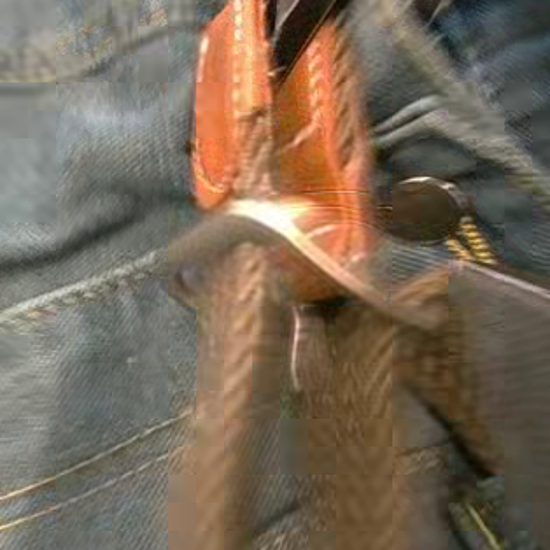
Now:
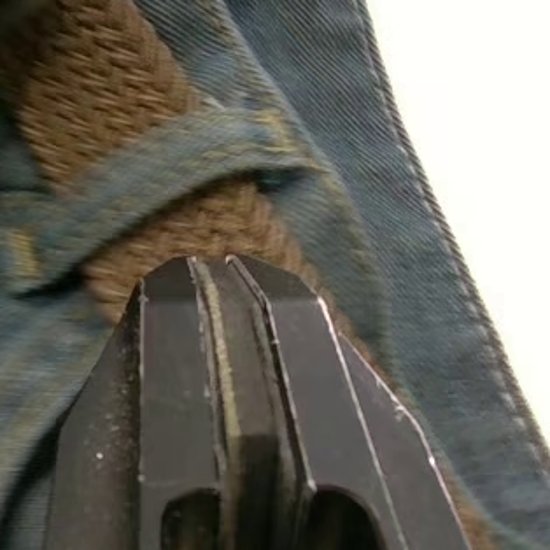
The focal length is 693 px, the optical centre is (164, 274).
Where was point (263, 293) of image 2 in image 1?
moved
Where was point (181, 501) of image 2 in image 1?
on the gripper
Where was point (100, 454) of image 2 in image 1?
on the gripper
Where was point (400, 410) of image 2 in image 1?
on the gripper
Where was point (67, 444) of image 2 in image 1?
on the gripper
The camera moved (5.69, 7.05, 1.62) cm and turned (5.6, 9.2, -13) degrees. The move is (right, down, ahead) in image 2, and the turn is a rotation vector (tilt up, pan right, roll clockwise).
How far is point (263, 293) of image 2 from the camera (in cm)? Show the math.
Same point in image 1: it moved, so can't triangulate
Depth by eye ≈ 7.5 cm
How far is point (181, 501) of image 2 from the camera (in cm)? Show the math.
Same point in image 1: it moves with the camera, so can't triangulate
Depth by eye ≈ 5.6 cm
